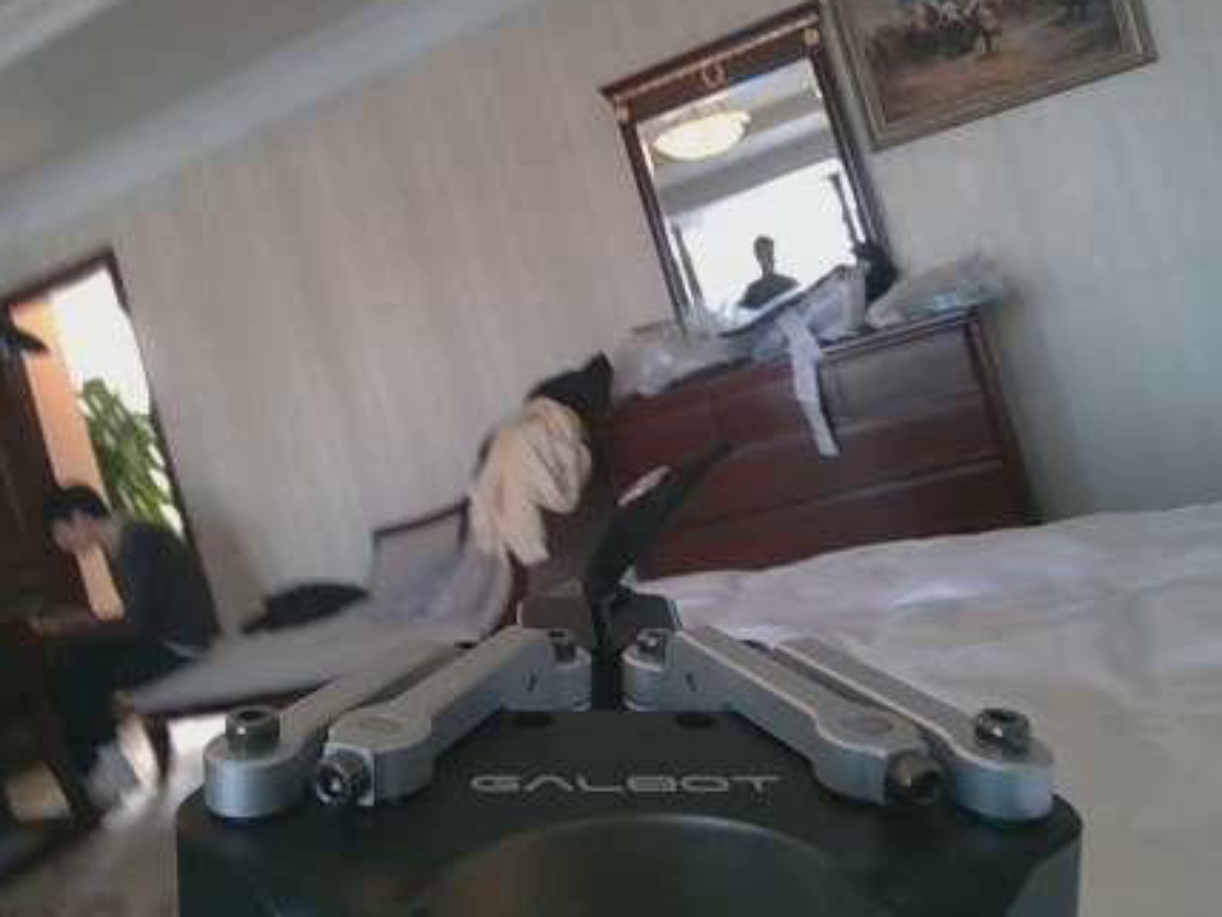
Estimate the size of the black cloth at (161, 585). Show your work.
Physical size: about 44.2 cm
Edge pixels: (148, 524), (175, 644)
Size in pixels = sqrt((175 - 148)^2 + (644 - 524)^2) = 123 px
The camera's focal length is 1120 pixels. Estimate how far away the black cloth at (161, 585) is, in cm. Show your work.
Depth = focal length * physical size / size in pixels = 1120 * 44.2 / 123 = 402.5 cm
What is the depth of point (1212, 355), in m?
3.148
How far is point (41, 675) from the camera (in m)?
3.748
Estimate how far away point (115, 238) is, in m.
4.906
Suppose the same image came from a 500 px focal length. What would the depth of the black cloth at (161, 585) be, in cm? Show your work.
Depth = focal length * physical size / size in pixels = 500 * 44.2 / 123 = 179.7 cm
